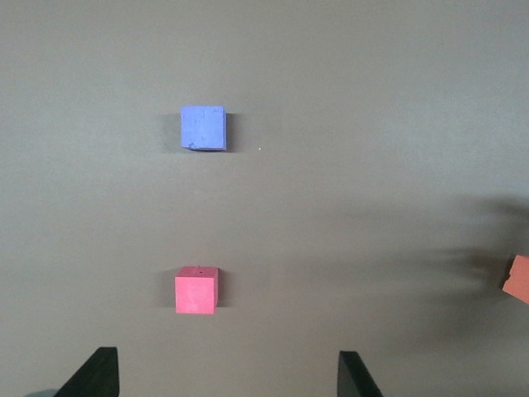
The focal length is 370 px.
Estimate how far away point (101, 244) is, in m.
0.623
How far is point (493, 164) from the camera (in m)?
0.596
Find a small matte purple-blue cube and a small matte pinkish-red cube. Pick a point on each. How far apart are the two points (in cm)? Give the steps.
Small matte purple-blue cube: pixel (203, 121), depth: about 53.1 cm
Small matte pinkish-red cube: pixel (196, 284), depth: about 57.1 cm
Difference across the image: about 23.8 cm
Depth difference = 57.1 - 53.1 = 4.0 cm
Distance = sqrt(difference across the image^2 + depth difference^2) = sqrt(23.8^2 + 4.0^2) = 24.1 cm
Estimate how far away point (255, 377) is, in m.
0.661
